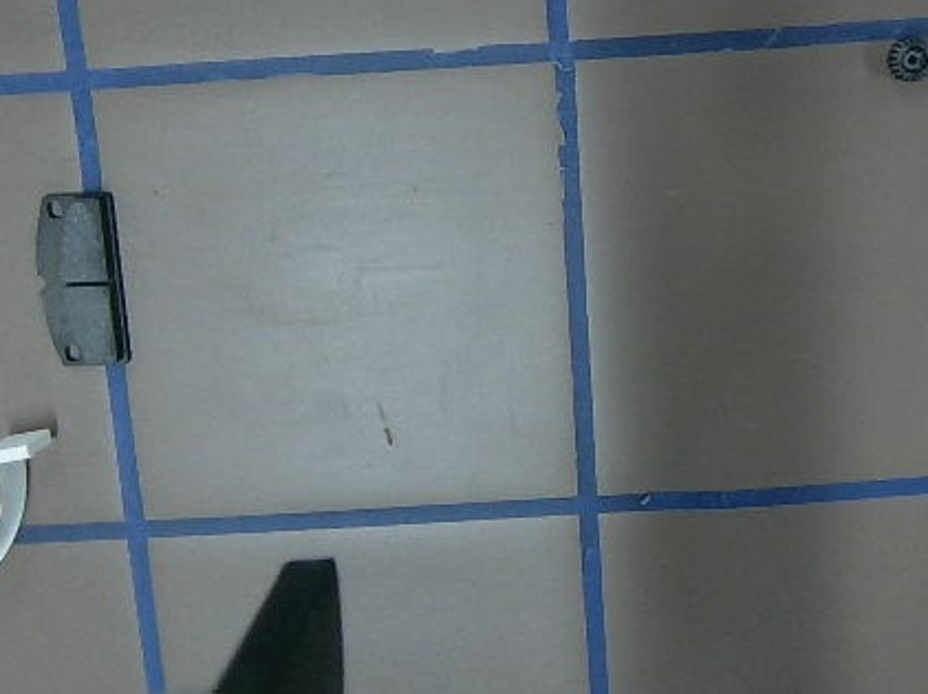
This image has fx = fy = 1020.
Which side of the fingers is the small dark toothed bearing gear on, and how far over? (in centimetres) right: 15.2
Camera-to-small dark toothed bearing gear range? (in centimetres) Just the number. 49.8
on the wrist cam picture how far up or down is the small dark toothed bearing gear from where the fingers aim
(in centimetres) up: 9.3
